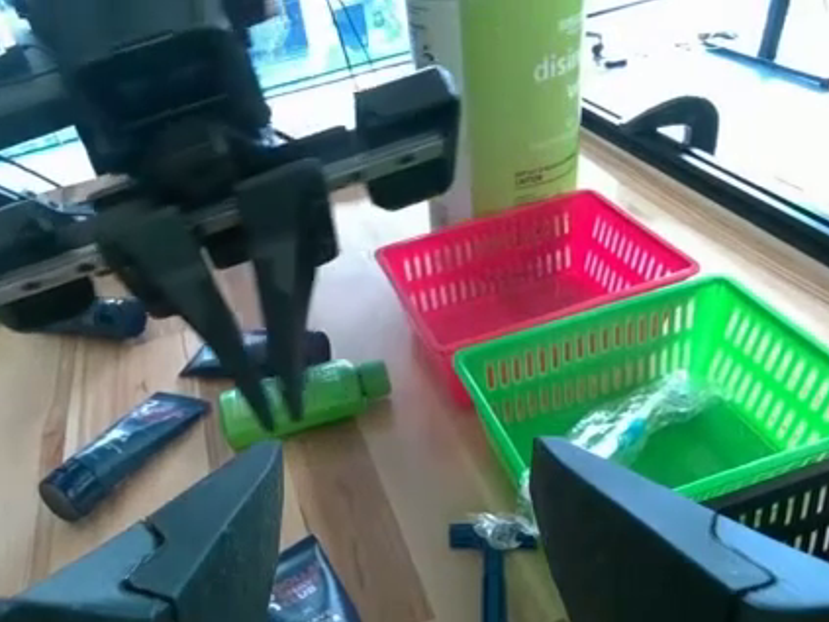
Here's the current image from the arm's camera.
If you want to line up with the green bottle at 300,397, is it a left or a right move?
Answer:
Left, that's it.
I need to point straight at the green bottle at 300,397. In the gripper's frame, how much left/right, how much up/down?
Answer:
The gripper should go 2.9 cm left and 2.7 cm down.
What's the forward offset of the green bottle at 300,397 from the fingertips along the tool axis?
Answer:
Around 8.6 cm forward.
